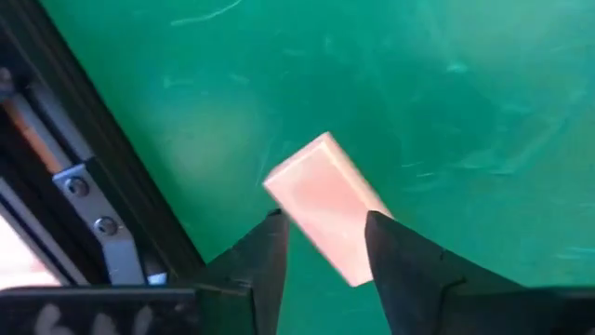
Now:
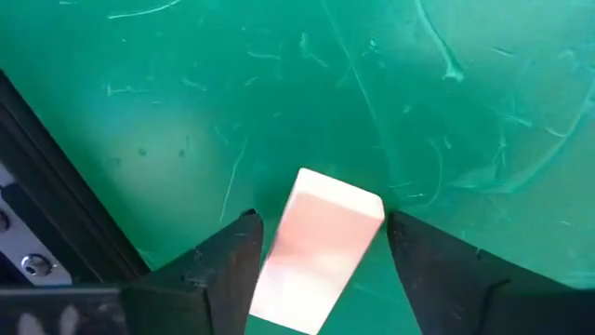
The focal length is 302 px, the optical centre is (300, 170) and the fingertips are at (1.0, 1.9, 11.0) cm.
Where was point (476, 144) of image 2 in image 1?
[478, 129]
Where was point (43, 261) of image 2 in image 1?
[112, 223]
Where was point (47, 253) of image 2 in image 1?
[116, 216]
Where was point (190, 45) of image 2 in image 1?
[234, 45]
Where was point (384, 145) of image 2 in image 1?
[396, 130]
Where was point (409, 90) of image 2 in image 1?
[418, 81]
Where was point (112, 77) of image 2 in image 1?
[170, 72]
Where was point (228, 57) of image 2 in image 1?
[265, 55]
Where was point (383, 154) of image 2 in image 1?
[396, 137]
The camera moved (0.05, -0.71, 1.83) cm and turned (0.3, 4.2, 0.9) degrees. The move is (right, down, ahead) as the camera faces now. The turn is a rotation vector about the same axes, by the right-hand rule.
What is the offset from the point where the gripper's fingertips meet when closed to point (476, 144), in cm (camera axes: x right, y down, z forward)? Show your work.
Match in image 1: (478, 129)
Lens distortion: small
With the camera's turn undone = (478, 129) rotated by (-0.3, -4.2, -0.9) degrees = (449, 130)
Shift in x = 449 - 476 = -27 px
Pixels from centre = 449 - 300 = 149 px
Depth = (focal length * move right - pixels from centre * move ahead) / shift = (302 * 0.05 - 149 * 1.83) / (-27) = (15.1 - 272.67) / (-27) = -257.57 / (-27) = 9.5 cm
Right of the camera = (x - centre x) * depth / focal length = (476 - 300) * 9.5 / 302 = 5.5 cm
Down from the camera = (y - centre y) * depth / focal length = (144 - 170) * 9.5 / 302 = -0.8 cm
Offset = (right, down, depth) - fingertips = (5.5, -0.8, 9.5) - (1.0, 1.9, 11.0) = (4.5, -2.7, -1.5) cm
Between the fingers? no
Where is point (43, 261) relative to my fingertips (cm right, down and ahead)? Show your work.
Match in image 1: (112, 223)
Lens distortion: small
With the camera's turn undone = (112, 223) rotated by (-0.3, -4.2, -0.9) degrees = (80, 231)
Shift in x = 80 - 43 = 37 px
Pixels from centre = 80 - 300 = -220 px
Depth = (focal length * move right - pixels from centre * move ahead) / shift = (302 * 0.05 - (-220) * 1.83) / 37 = (15.1 - (-402.6)) / 37 = 417.7 / 37 = 11.3 cm
Right of the camera = (x - centre x) * depth / focal length = (43 - 300) * 11.3 / 302 = -9.6 cm
Down from the camera = (y - centre y) * depth / focal length = (261 - 170) * 11.3 / 302 = 3.4 cm
Offset = (right, down, depth) - fingertips = (-9.6, 3.4, 11.3) - (1.0, 1.9, 11.0) = (-10.6, 1.5, 0.3) cm
Between the fingers? no
